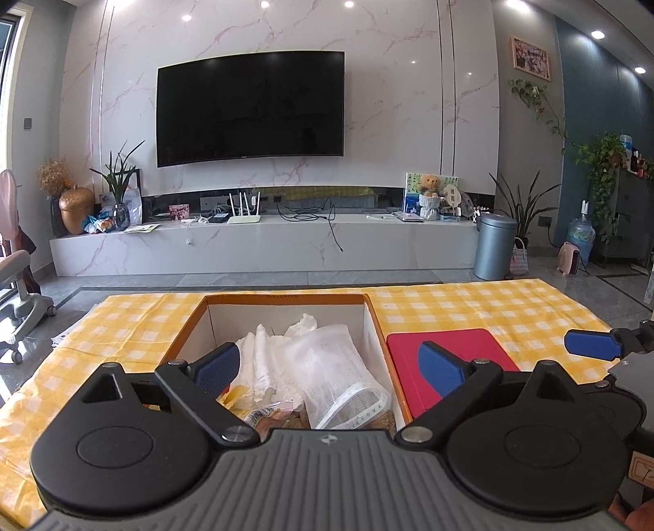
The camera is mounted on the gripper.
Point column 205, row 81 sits 1.4 m from the camera.
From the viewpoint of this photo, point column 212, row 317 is 0.4 m away.
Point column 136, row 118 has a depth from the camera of 1.5 m.
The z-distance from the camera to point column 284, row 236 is 1.6 m.
